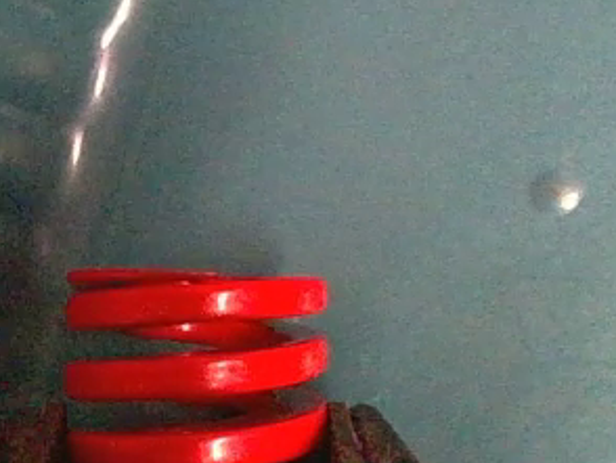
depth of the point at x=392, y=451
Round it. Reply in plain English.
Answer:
The point at x=392, y=451 sits 3 in from the camera.
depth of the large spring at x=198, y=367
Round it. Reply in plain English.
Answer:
The large spring at x=198, y=367 sits 3 in from the camera.
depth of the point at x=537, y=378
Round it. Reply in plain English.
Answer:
The point at x=537, y=378 sits 4 in from the camera.
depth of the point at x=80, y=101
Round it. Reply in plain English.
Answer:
The point at x=80, y=101 sits 5 in from the camera.
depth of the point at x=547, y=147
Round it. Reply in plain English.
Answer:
The point at x=547, y=147 sits 4 in from the camera.
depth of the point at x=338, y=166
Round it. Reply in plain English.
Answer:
The point at x=338, y=166 sits 4 in from the camera.
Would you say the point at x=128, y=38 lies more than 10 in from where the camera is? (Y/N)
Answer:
N
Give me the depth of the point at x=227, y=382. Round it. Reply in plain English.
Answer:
From the lens, the point at x=227, y=382 is about 3 in away.
